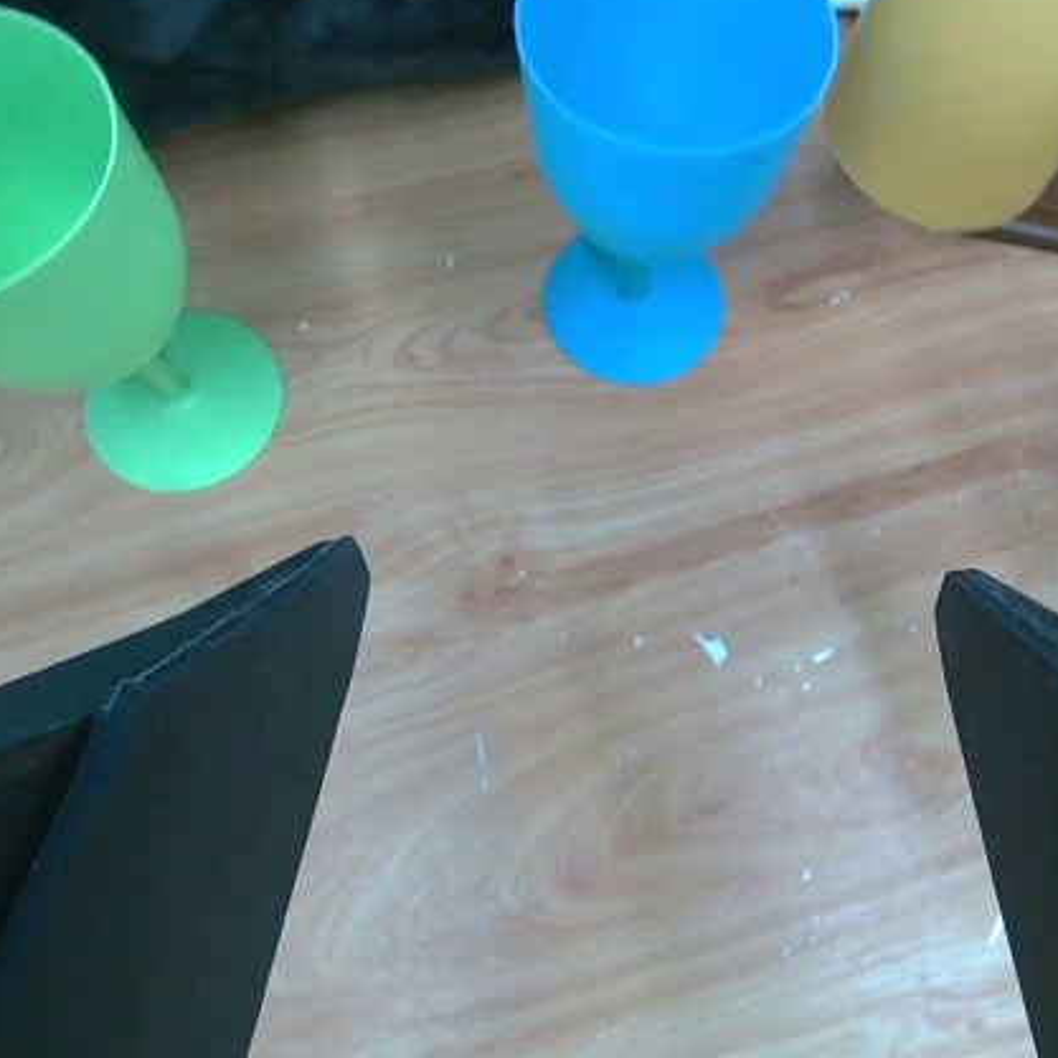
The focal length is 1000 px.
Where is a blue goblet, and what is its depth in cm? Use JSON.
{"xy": [678, 36], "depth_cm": 30.2}
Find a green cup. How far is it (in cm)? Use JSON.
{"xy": [3, 222], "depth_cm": 29.5}
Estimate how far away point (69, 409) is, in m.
0.380
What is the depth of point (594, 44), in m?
0.295
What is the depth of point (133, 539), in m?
0.368
